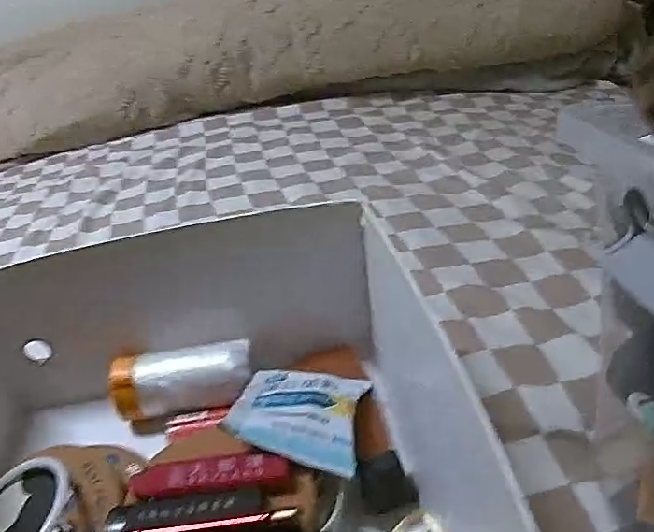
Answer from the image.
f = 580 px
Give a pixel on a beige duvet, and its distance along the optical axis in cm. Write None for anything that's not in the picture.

<198, 52>, 90.0 cm

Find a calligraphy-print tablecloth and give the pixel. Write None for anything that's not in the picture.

None

